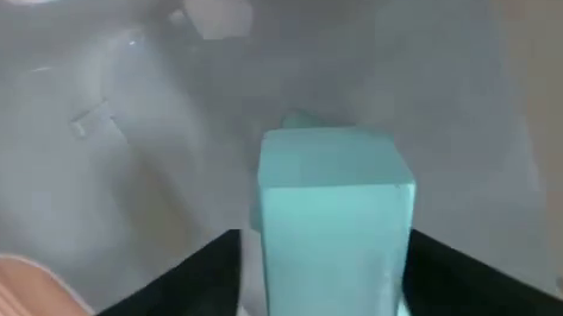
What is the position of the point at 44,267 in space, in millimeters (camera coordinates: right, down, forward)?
(-101, 47, 162)

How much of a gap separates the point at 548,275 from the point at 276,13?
0.150 m

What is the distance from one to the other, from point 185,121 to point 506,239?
0.132 m

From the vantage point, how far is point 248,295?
165mm

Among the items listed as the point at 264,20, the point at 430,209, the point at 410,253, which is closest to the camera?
the point at 410,253

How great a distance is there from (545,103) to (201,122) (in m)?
0.115

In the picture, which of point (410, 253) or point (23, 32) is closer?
point (410, 253)

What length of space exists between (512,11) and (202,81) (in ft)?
0.318

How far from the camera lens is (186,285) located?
0.070 metres

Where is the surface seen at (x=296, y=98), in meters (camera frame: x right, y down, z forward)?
(0.005, -0.020, 0.129)

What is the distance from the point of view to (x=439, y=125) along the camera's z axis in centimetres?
13.2

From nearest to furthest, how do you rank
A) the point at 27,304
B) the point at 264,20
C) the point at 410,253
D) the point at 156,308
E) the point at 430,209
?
the point at 156,308 < the point at 410,253 < the point at 264,20 < the point at 430,209 < the point at 27,304

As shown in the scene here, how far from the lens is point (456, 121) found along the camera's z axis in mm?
131

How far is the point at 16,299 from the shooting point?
0.557 feet

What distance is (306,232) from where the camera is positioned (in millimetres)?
77

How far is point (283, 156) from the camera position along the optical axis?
9.0 centimetres

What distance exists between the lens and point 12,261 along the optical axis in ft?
0.528

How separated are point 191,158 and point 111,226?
4.7 cm

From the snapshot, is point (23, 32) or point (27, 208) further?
point (27, 208)

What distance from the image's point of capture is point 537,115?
0.420ft

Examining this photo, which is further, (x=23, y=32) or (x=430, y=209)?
(x=430, y=209)

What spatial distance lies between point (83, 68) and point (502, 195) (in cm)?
15.4

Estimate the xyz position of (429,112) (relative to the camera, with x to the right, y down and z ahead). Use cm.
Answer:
(5.0, -1.5, 13.0)
